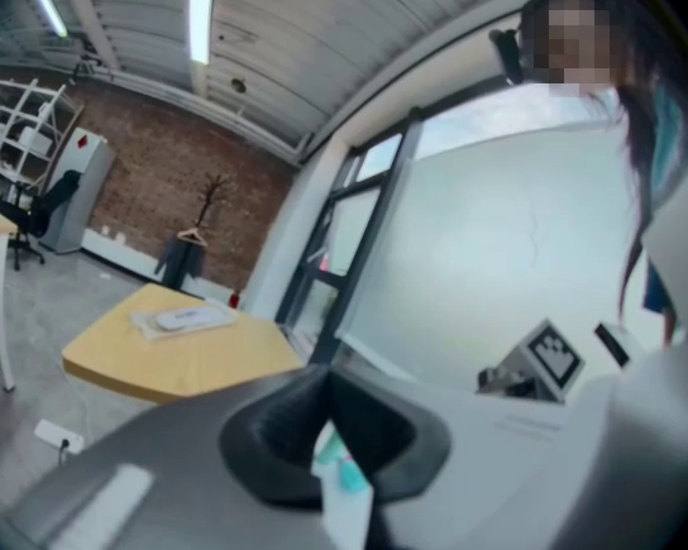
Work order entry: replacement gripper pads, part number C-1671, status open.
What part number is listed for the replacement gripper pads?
The part number listed is C-1671.
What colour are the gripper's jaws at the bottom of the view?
Black or very dark grey
How much distance separates the camera from the point at (x=182, y=319) (m)?
I'd say 0.45 m.
For this image, determine the depth of the point at (x=213, y=170). (Unit: m)
It's about 2.15 m away.
Tell me how far into the scene the point at (x=283, y=226) sits, measured from the camera. (Unit: m)
1.96 m or so.
Estimate how far the point at (x=416, y=177) lies from the point at (x=182, y=319) in the physical scene. (Unit: m)
Roughly 1.42 m in a straight line.
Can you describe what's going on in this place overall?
This is a tilted, wide-angle view of an indoor workspace with a brick wall, large windows and strip lights on the ceiling. A wooden-topped table with a flat packaged item on it stands beyond the dark gripper jaws, and a person with long hair is partly visible at the upper right. Further back there are a coat stand, an office chair, a cabinet and white shelving.
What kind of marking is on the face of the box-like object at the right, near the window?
It has a black and white blocky square pattern, like a printed visual marker.
